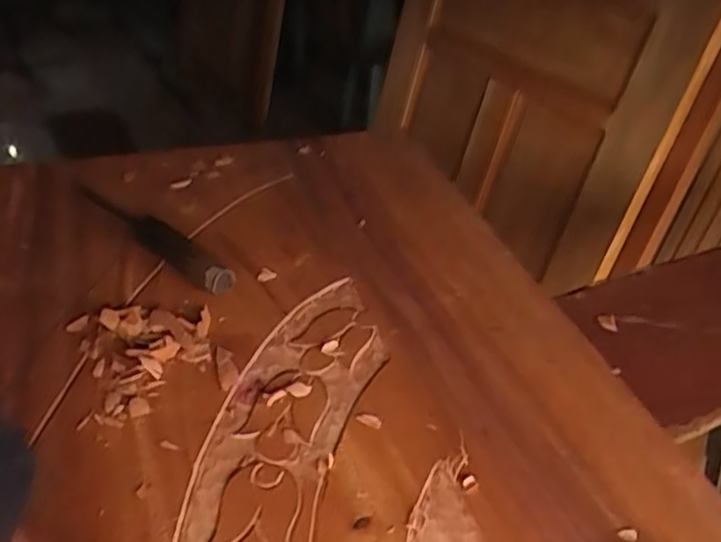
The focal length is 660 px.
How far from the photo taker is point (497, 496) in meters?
0.483

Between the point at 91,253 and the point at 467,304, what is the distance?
384mm

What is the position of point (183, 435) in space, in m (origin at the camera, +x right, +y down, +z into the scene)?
(-0.135, 0.125, 0.505)

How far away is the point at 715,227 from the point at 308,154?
0.922 m

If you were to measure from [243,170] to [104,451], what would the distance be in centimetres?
41.7

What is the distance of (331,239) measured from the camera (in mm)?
737

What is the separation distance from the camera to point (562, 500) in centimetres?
48.5

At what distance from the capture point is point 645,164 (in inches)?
49.06

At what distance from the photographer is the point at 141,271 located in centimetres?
64.7

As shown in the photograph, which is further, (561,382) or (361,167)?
(361,167)

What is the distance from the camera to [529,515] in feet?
1.551

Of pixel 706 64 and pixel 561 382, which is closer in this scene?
pixel 561 382

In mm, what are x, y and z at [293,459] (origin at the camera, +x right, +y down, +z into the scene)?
(-51, 142, 499)

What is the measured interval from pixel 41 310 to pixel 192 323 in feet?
0.458

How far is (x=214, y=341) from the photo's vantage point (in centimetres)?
59.4

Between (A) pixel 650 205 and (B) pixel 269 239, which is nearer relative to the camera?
(B) pixel 269 239

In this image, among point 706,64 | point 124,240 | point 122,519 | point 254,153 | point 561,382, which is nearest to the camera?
point 122,519

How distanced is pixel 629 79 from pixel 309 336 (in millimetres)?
863

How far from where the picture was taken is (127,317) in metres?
0.589

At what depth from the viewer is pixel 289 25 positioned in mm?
2249

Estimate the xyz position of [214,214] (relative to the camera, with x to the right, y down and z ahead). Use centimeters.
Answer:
(-16.5, -6.4, 75.0)

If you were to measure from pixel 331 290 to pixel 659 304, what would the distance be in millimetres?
340

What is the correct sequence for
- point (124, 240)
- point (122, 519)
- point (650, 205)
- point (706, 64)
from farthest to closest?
point (650, 205)
point (706, 64)
point (124, 240)
point (122, 519)
